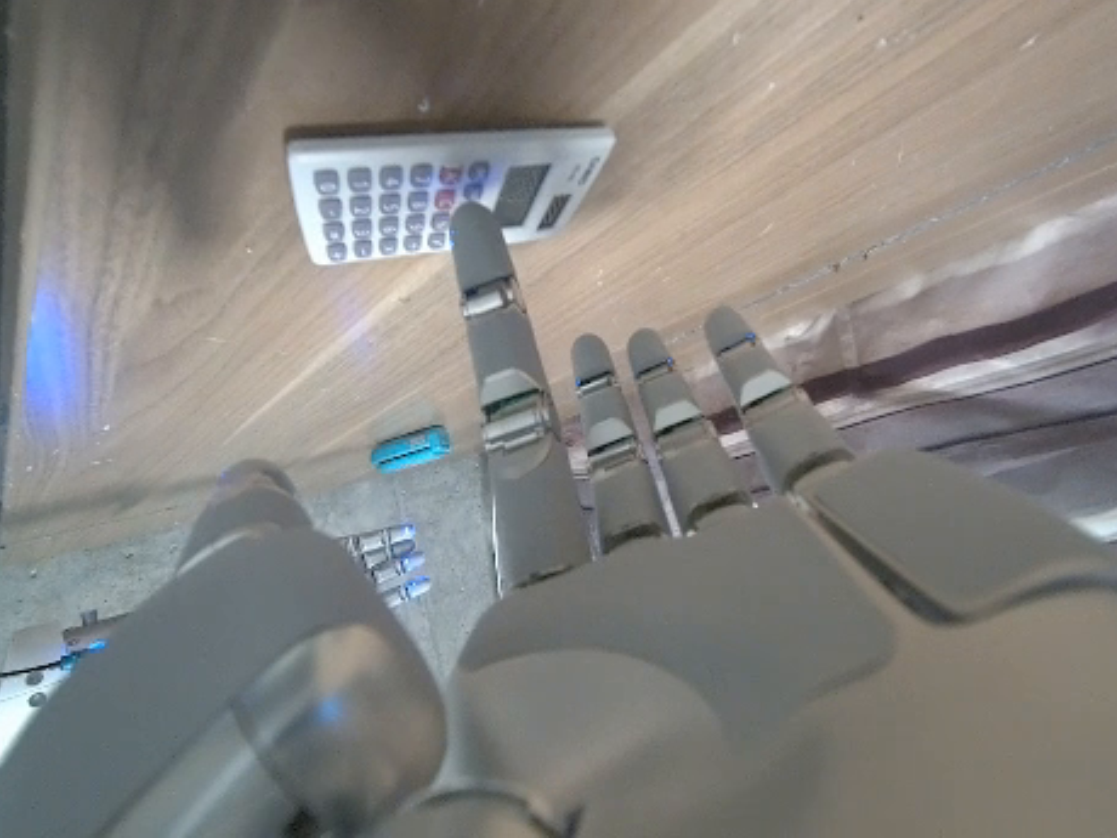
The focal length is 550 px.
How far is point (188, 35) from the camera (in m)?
0.097
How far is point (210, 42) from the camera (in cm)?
9.9
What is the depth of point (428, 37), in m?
0.112
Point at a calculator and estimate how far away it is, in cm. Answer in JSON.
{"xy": [380, 185], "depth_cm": 14.3}
